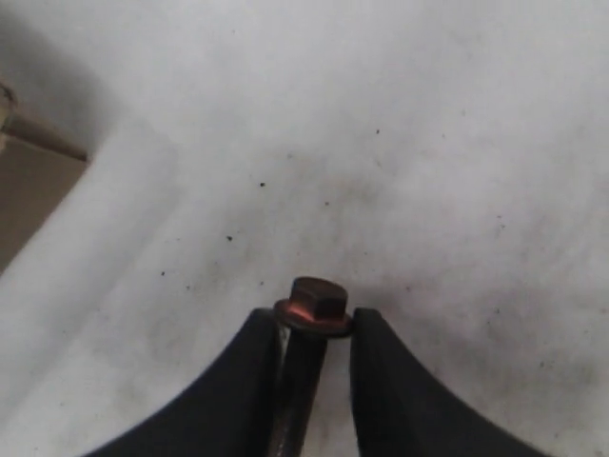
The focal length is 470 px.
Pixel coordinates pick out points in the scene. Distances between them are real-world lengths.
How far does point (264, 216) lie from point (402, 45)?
64 millimetres

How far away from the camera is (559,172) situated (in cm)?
13.4

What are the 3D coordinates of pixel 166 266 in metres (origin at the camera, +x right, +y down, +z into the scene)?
(-0.040, 0.017, 0.136)

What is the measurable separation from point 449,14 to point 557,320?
92 millimetres

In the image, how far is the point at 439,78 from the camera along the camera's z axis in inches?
5.39

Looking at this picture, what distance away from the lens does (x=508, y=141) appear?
0.444 ft

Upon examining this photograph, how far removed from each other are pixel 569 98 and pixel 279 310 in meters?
0.10

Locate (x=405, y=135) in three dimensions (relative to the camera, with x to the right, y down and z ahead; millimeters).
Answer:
(29, -21, 136)

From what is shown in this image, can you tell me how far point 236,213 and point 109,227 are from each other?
0.04 m

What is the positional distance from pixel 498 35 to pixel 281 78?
64 millimetres

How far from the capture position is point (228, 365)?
0.09 m

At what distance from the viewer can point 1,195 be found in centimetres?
11.2

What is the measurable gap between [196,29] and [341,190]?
2.53 inches

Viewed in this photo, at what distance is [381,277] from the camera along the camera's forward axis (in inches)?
5.28

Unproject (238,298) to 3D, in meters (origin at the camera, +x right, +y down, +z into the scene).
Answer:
(-0.019, 0.026, 0.135)

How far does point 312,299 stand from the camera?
10.7 centimetres

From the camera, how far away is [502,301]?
0.13 meters

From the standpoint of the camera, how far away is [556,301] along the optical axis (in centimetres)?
13.3
